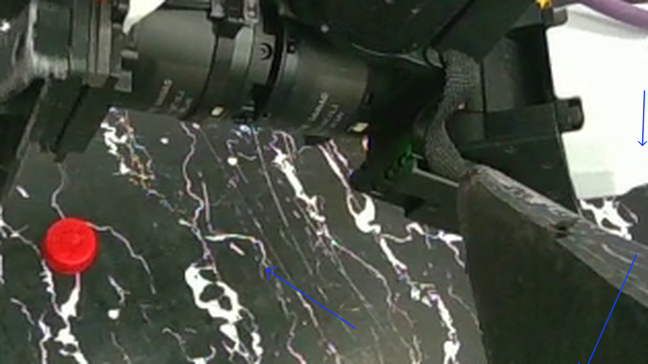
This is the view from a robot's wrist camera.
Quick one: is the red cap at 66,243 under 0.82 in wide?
no
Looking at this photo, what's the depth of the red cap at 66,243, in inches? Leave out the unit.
19
